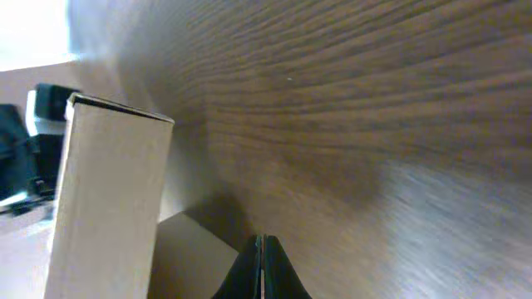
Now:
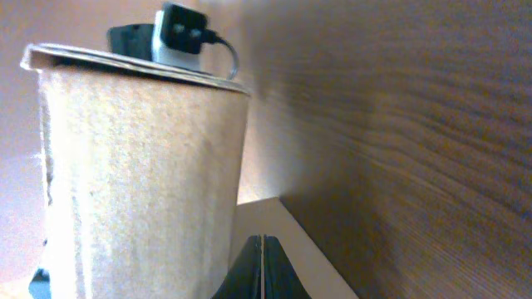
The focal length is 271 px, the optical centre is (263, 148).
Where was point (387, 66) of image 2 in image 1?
[201, 81]
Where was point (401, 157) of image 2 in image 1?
[226, 135]
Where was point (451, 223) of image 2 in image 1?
[255, 163]
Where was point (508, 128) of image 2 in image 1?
[247, 98]
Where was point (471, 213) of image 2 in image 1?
[257, 152]
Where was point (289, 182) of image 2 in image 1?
[190, 193]
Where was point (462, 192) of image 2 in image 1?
[250, 141]
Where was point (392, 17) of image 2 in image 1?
[193, 51]
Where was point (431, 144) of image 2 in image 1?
[232, 120]
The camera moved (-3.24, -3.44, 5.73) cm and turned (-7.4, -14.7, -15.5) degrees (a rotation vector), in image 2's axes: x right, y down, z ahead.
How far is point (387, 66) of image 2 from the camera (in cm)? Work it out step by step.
In image 1: (201, 81)
Lens distortion: small
Corrected for the turn = (201, 81) rotated by (7.4, 14.7, 15.5) degrees = (295, 39)
Parallax in x = 295 − 387 = -92 px
Pixels from centre = 295 − 263 = 32 px
Depth = (focal length × move right − pixels from centre × move ahead) / parallax = (271 × (-3.24) − 32 × 5.73) / (-92) = (-878.04 − 183.36) / (-92) = -1061.4 / (-92) = 11.5 cm
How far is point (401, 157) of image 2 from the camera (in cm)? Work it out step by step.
In image 1: (226, 135)
Lens distortion: small
Corrected for the turn = (226, 135) rotated by (7.4, 14.7, 15.5) degrees = (305, 100)
Parallax in x = 305 − 401 = -96 px
Pixels from centre = 305 − 263 = 42 px
Depth = (focal length × move right − pixels from centre × move ahead) / parallax = (271 × (-3.24) − 42 × 5.73) / (-96) = (-878.04 − 240.66) / (-96) = -1118.7 / (-96) = 11.7 cm
